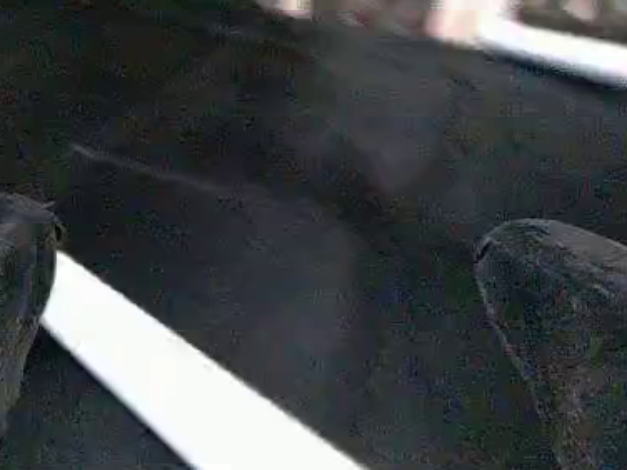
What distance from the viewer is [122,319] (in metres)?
0.23

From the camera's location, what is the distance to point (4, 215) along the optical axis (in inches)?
3.10

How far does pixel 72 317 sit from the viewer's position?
226 mm

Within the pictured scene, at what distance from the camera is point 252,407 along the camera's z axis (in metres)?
0.21

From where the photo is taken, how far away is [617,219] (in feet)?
1.19

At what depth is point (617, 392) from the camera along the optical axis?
0.260ft

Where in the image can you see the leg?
(212, 430)

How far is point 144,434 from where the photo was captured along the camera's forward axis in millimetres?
195
